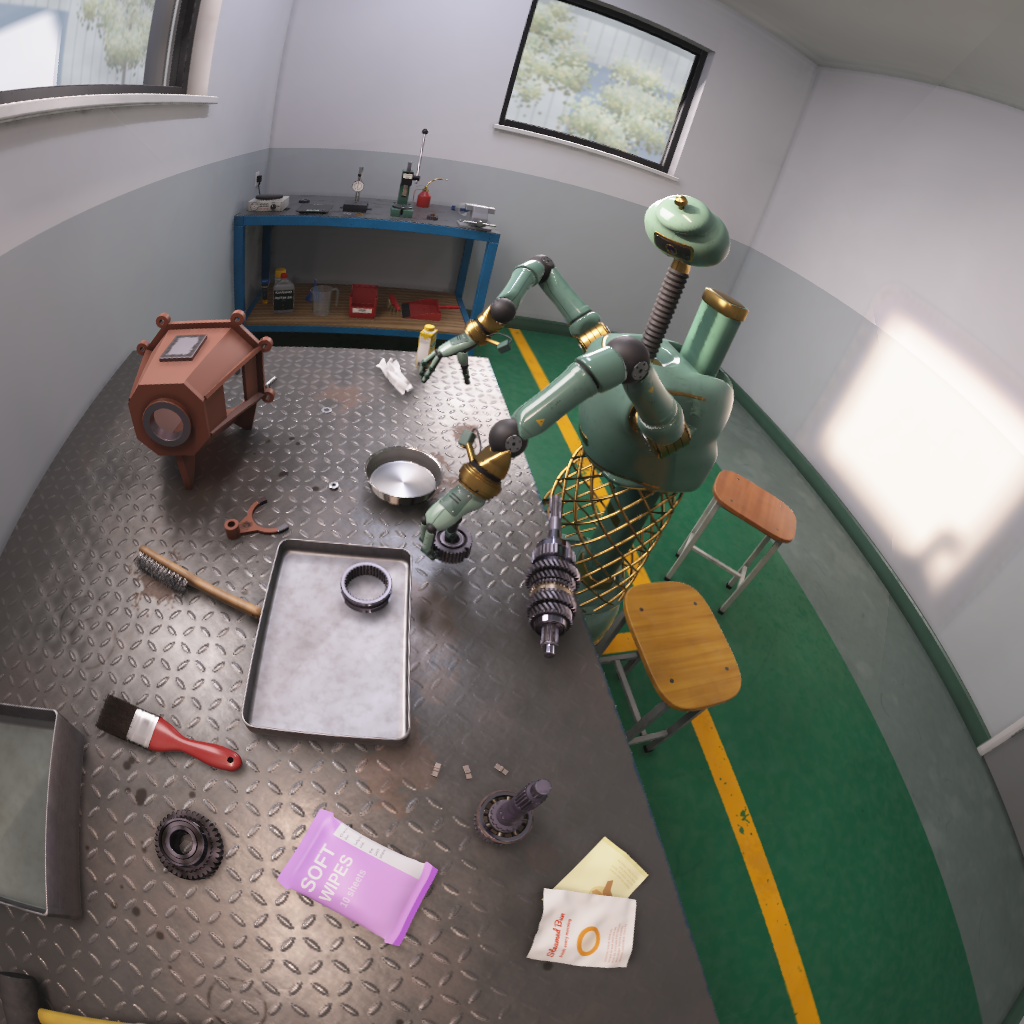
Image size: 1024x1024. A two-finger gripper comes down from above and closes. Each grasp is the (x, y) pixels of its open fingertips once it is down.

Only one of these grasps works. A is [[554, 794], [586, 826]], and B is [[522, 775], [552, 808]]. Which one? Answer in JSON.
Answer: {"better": "B", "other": "finger_hits_object"}

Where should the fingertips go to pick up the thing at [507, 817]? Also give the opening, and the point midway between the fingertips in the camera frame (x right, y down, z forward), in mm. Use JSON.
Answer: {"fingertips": [[517, 778], [548, 812]], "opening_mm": 44, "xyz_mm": [20, 265, 400]}

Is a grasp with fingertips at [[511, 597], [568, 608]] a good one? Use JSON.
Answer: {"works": false, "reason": "finger_hits_object"}

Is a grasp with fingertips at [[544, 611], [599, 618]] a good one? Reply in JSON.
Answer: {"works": false, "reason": "finger_hits_object"}

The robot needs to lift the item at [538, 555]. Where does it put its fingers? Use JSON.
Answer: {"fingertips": [[523, 591], [578, 598]]}

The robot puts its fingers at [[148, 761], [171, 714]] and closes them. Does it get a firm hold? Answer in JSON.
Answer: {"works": true}

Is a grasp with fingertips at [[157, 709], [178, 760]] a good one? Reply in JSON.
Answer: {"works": true}

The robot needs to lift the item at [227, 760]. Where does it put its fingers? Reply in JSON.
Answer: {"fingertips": [[160, 762], [176, 716]]}

